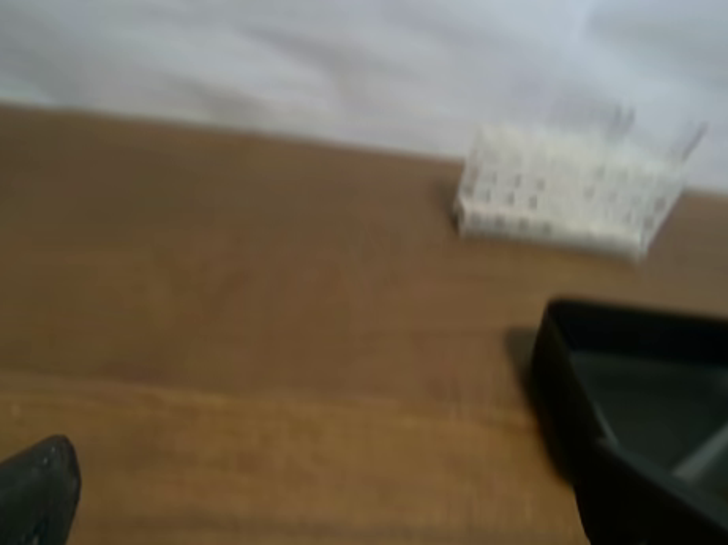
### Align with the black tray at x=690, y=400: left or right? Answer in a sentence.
The lateral correction needed for the black tray at x=690, y=400 is to the right.

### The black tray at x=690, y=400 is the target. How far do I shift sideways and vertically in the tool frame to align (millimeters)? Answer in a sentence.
The sideways and vertical offset from the gripper's axis to the black tray at x=690, y=400 is 231mm right and 148mm down.

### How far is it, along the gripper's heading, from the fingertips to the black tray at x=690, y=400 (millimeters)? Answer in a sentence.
Projected onto the approach axis, the distance from the fingertips to the black tray at x=690, y=400 comes to 212mm.

